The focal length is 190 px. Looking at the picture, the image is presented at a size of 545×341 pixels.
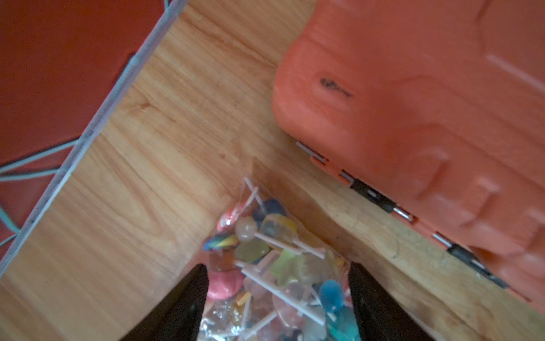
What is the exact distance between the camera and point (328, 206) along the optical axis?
135 millimetres

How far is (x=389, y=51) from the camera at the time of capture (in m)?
0.079

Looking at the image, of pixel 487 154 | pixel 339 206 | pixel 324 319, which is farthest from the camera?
pixel 339 206

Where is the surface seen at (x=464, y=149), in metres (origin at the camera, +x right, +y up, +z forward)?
(0.075, 0.006, 0.076)

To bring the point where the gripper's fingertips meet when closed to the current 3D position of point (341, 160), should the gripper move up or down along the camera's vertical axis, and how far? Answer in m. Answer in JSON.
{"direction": "up", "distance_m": 0.052}

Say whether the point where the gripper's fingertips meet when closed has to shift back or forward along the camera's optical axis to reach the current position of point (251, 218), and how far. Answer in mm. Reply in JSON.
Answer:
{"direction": "forward", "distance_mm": 35}

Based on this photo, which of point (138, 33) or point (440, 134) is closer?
point (440, 134)

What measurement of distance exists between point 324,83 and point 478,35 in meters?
0.063

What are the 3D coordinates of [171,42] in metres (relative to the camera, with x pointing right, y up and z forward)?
(-0.079, 0.087, 0.144)

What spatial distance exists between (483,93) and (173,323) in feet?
0.477

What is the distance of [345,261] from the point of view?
0.427ft

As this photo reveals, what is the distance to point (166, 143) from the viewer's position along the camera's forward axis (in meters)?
0.143

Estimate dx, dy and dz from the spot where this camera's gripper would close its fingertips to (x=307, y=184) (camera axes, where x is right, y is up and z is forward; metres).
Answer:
(0.023, 0.037, 0.040)

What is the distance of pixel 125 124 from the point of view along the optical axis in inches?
5.74

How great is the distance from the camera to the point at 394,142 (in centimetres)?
7.7

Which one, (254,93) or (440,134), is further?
(254,93)

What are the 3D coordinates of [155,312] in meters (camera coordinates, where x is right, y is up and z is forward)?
(-0.042, -0.048, 0.067)

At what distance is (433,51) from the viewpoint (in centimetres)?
7.7

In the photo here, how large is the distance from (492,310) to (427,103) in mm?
152

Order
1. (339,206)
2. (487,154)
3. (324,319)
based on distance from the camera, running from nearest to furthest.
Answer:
(487,154), (324,319), (339,206)

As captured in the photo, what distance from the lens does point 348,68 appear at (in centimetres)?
8.0

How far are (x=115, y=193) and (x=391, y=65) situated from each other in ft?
0.629

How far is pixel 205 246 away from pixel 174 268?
3.2 centimetres

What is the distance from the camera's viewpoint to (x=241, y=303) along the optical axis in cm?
11.7

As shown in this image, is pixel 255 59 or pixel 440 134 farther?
pixel 255 59

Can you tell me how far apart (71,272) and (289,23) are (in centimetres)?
23.9

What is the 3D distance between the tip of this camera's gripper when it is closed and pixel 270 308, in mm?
36
